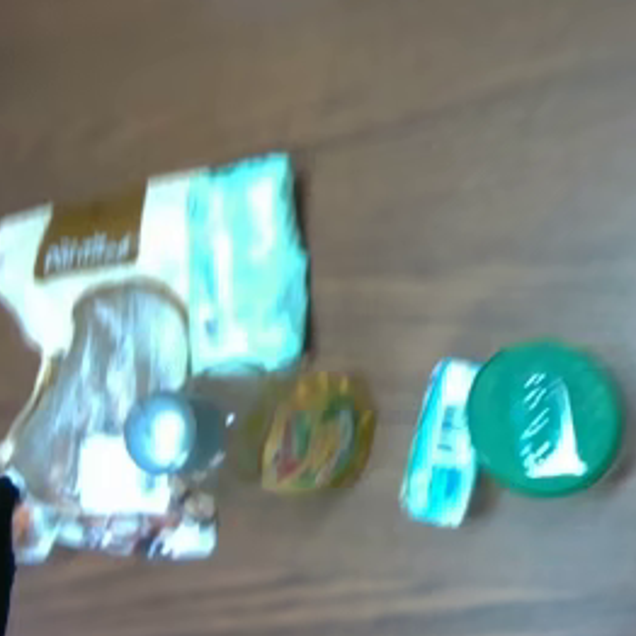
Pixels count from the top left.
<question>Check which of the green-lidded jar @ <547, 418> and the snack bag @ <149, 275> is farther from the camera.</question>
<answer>The snack bag is further.</answer>
